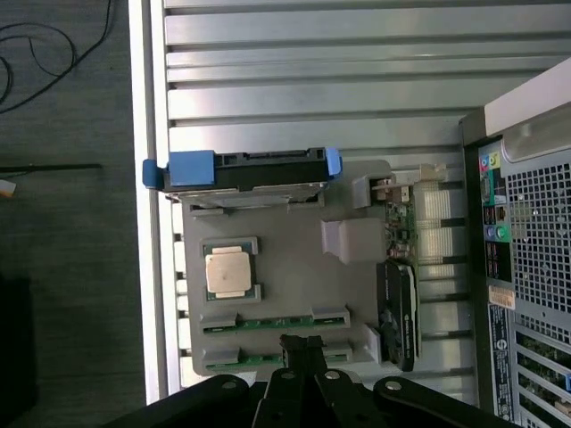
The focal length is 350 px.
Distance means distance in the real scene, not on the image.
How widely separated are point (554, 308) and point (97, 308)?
4.153 feet

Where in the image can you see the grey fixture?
[348,214]

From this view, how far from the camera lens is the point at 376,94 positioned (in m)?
0.376

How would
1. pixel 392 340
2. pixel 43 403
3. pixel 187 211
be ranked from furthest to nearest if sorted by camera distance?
pixel 43 403 → pixel 187 211 → pixel 392 340

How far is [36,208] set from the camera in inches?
47.04

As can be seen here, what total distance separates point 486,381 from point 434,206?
18.6 cm

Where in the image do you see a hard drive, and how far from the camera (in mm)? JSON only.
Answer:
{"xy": [246, 170], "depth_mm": 213}

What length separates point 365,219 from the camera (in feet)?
0.745

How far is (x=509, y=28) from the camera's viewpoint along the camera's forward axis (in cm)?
37.7

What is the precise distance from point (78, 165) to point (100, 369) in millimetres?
692

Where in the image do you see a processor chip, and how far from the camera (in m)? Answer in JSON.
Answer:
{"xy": [228, 273], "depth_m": 0.343}

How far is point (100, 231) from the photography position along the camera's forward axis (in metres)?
1.193

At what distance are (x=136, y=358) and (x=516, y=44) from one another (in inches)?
50.56

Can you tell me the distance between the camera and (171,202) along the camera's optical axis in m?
0.367

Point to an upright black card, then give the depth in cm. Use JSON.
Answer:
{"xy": [399, 312], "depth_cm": 29.1}

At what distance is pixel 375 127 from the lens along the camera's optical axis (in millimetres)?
374

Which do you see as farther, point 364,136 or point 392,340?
point 364,136

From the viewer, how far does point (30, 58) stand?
121.9 centimetres

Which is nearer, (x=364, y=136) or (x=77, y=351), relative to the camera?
(x=364, y=136)

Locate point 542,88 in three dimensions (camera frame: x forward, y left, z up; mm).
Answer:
(251, -186, 94)

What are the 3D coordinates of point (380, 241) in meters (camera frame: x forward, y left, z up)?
(0.224, -0.061, -0.015)
